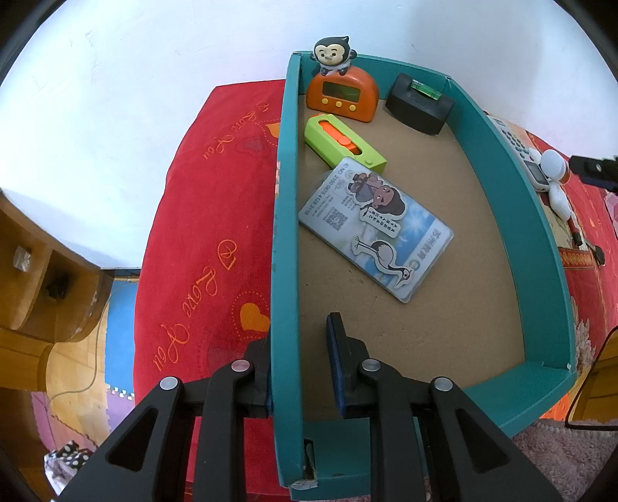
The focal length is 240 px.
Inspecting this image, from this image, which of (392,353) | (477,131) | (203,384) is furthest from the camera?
(477,131)

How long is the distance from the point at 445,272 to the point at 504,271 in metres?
0.07

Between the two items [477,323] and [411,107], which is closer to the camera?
[477,323]

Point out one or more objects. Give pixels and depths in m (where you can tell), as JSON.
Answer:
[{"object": "black level", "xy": [418, 102]}, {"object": "teal box", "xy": [284, 231], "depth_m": 0.095}, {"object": "dark cable", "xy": [579, 239]}, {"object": "remote", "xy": [521, 158]}, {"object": "orange timer", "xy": [342, 96], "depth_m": 0.188}, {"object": "patterned cloth", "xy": [201, 239], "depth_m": 0.141}]

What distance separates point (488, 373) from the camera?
0.368 feet

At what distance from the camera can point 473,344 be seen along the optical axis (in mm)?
121

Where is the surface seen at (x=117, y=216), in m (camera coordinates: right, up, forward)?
(-0.489, 0.107, 0.454)

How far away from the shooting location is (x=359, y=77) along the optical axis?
0.17 metres

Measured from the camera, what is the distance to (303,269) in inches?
5.48

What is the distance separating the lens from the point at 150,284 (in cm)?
12.7

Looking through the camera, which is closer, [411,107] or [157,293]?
[157,293]

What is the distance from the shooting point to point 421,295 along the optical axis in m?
0.13

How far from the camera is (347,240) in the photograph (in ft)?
0.46

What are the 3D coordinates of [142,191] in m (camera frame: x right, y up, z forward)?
(-0.380, 0.151, 0.429)

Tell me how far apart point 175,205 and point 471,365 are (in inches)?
9.31

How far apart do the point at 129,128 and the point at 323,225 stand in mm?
526

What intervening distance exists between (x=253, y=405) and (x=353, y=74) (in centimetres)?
25.1

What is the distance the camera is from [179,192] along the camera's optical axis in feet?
0.52
